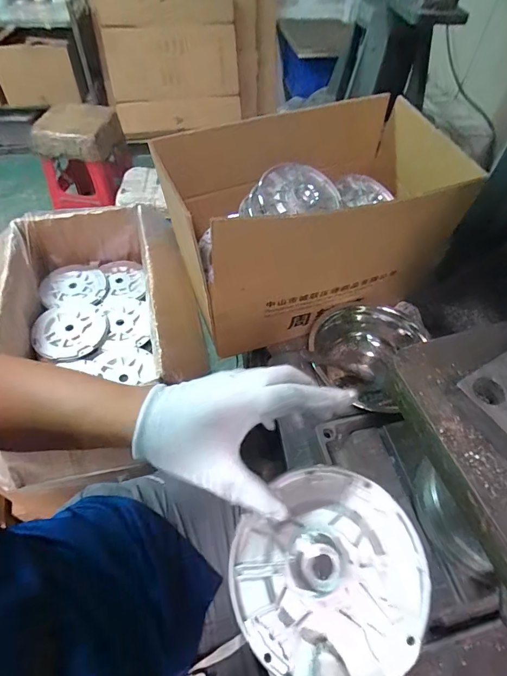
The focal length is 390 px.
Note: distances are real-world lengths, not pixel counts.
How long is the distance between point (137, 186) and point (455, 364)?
1.589 metres

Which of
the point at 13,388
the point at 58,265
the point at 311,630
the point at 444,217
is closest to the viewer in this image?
the point at 311,630

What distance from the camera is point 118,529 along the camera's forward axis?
1.599ft

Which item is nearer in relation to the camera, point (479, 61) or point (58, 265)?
point (58, 265)

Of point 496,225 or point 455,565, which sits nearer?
point 455,565

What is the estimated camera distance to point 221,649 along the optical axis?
46.9cm

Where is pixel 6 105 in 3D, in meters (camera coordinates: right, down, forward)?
(-1.250, -1.179, 1.983)

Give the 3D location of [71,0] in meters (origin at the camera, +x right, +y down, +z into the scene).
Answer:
(-0.856, -1.586, 1.840)

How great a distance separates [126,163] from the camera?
68.47 inches

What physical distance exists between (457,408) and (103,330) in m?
0.638

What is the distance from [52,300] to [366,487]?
73.3 cm

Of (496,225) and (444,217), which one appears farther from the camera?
(496,225)

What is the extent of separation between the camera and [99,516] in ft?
1.617

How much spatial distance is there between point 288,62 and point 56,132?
46.15 inches

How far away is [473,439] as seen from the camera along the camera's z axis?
1.115 ft

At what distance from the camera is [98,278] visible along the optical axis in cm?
85.6

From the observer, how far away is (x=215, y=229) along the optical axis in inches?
20.83

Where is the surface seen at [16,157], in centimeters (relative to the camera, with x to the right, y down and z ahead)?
(-135.1, -102.7, 222.6)

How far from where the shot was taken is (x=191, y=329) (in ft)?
2.761

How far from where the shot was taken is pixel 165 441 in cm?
27.6

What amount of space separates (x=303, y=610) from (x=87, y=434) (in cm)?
20.8

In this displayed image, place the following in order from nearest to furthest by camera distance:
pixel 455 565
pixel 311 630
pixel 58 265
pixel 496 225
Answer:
pixel 311 630 → pixel 455 565 → pixel 496 225 → pixel 58 265

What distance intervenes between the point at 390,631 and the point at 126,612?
0.320 meters
